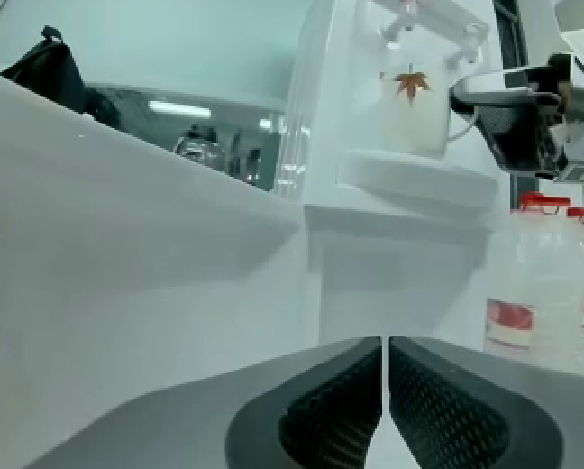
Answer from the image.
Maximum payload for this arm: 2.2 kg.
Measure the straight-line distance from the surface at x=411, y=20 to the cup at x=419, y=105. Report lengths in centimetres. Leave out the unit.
13.9
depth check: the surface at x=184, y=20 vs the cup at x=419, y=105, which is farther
surface at x=184, y=20
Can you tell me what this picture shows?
A wrist-camera view shows a robot gripper facing a white appliance, where another gripper holds a white cup with a leaf design near large red-capped plastic bottles.
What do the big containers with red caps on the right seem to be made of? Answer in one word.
Plastic
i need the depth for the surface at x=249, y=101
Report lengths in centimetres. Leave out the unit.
90.2
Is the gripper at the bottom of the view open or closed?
It is closed, or very nearly so.
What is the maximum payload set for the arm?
2.2 kg
